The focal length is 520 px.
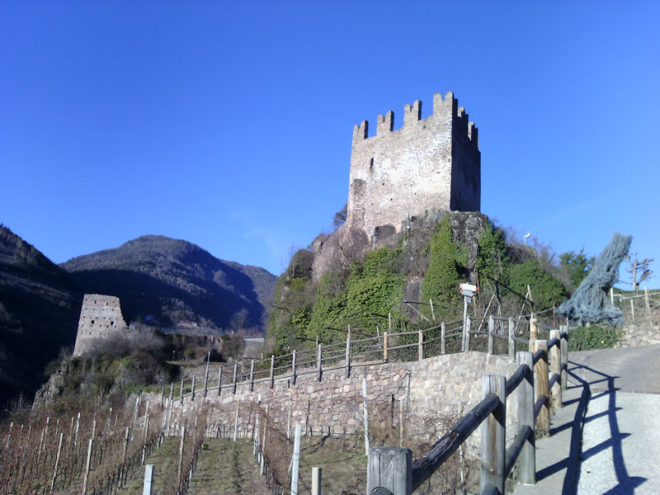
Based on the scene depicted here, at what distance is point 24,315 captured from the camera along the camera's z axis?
191 ft

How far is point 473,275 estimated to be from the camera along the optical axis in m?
21.7

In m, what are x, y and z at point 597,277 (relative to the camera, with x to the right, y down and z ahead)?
(9.37, 1.05, 18.09)

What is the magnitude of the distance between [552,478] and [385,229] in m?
23.5

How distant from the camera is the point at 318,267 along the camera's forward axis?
29562 millimetres

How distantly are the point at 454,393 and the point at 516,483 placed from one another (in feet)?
29.6

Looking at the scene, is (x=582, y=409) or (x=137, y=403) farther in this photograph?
(x=137, y=403)

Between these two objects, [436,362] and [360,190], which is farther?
[360,190]

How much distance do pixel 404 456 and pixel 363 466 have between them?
11033mm

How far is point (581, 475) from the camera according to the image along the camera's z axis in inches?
150

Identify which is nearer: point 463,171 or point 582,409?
point 582,409

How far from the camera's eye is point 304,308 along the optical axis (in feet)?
89.2

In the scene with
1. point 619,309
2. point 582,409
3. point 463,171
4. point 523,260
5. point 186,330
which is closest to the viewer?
point 582,409

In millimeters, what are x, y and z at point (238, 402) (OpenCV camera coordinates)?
(-3484, 5912, 19766)

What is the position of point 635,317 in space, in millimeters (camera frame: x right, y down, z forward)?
(9742, 2222, 16484)

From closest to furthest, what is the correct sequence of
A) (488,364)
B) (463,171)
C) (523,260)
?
(488,364) → (523,260) → (463,171)

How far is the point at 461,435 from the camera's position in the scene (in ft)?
8.36

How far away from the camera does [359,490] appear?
10305 millimetres

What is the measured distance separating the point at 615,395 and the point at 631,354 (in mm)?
6050

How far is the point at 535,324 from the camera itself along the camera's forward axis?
8578mm

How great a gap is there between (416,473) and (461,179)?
1044 inches

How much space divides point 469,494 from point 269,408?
461 inches

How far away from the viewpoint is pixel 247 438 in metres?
18.8
